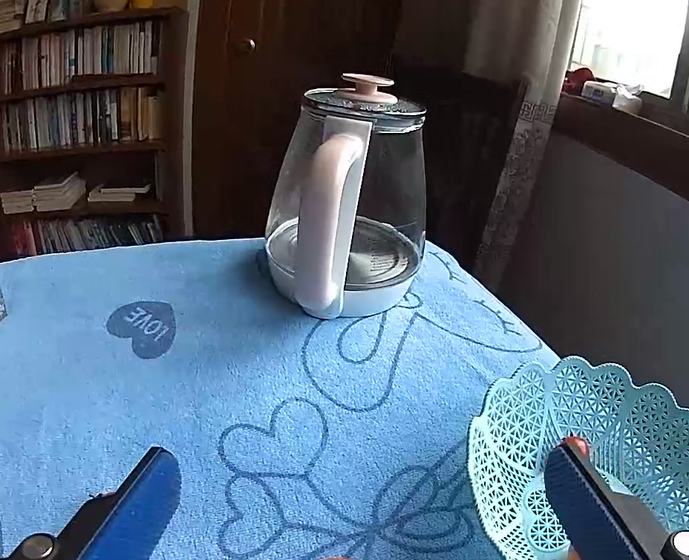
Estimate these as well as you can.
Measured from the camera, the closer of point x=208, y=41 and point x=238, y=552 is point x=238, y=552.
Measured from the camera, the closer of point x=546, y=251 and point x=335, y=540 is point x=335, y=540.
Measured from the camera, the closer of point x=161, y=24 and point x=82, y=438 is point x=82, y=438.
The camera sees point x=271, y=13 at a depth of 160.6 centimeters.
